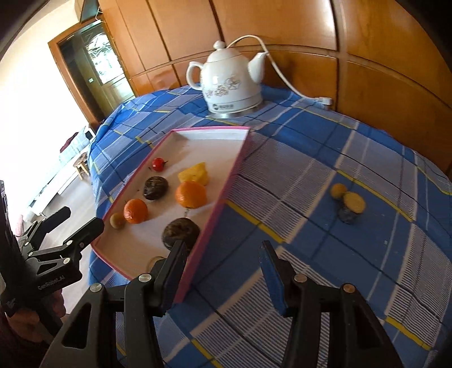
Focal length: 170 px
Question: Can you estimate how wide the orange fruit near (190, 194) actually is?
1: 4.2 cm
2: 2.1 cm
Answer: 1

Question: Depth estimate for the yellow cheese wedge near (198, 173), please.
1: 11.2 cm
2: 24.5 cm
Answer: 2

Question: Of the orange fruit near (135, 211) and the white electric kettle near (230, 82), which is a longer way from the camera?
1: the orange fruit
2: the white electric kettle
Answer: 2

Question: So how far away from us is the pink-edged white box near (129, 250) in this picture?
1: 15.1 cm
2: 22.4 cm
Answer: 2

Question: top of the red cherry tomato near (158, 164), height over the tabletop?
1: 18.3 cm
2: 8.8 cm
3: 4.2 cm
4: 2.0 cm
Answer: 4

